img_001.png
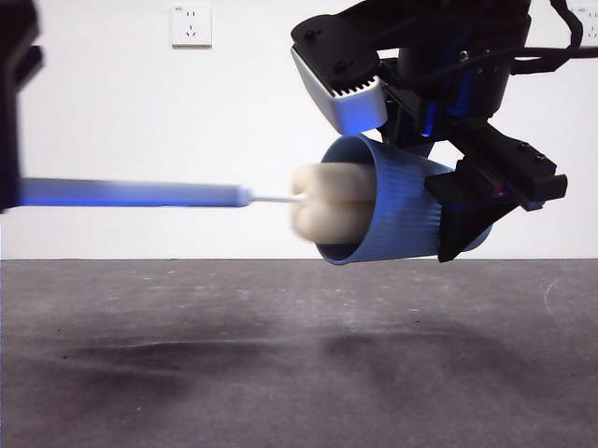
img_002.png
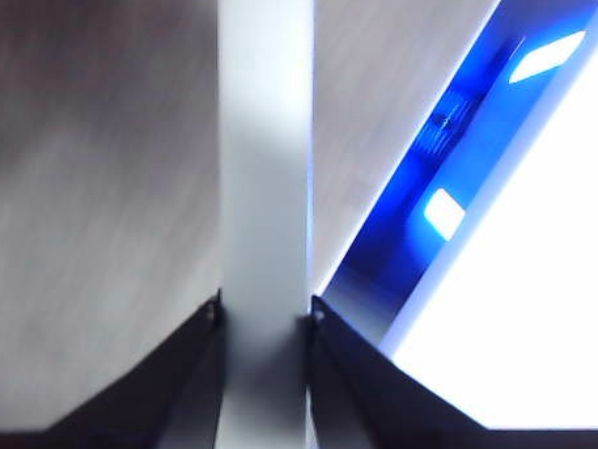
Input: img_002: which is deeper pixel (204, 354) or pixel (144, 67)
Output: Pixel (144, 67).
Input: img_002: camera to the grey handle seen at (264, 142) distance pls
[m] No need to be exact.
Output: About 0.11 m.
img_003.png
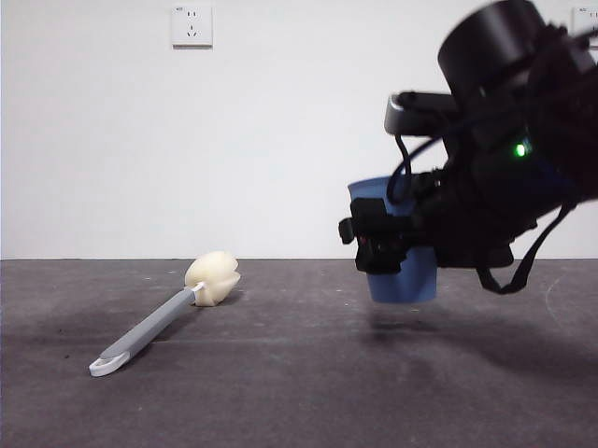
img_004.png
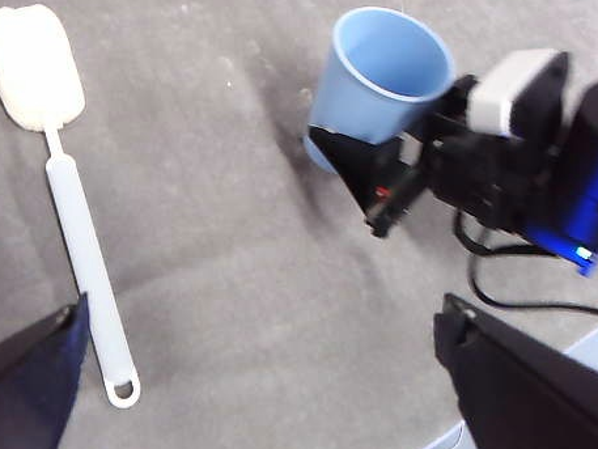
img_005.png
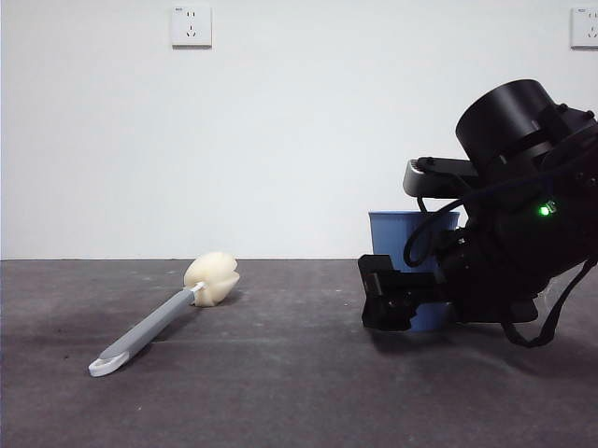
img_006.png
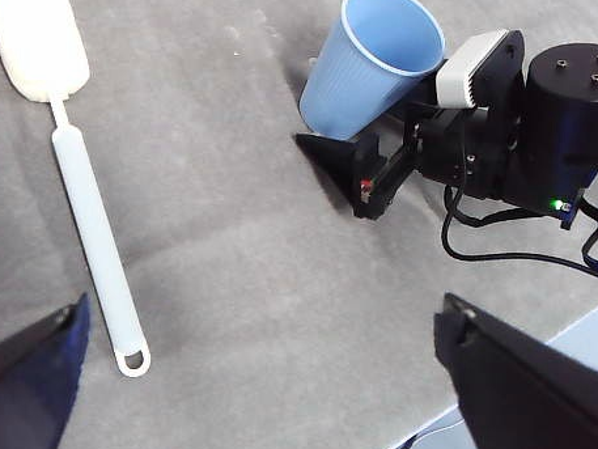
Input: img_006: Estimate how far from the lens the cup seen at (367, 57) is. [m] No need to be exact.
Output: About 0.39 m.
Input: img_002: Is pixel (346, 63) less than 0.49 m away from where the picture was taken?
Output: Yes.
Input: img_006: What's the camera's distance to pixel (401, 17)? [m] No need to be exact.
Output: About 0.44 m.
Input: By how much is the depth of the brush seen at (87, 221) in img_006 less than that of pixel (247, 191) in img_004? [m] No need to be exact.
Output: 0.10 m.
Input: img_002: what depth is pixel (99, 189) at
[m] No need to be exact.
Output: About 0.23 m.
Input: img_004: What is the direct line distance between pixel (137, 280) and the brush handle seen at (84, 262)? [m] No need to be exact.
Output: About 0.04 m.
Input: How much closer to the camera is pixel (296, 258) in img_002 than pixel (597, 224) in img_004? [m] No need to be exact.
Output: 0.22 m.
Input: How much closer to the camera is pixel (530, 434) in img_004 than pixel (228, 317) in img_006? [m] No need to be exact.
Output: 0.29 m.
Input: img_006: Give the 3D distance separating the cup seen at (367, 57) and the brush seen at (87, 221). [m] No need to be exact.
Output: About 0.21 m.
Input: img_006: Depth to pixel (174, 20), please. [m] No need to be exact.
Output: About 0.49 m.
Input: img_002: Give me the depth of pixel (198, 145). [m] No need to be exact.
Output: About 0.23 m.
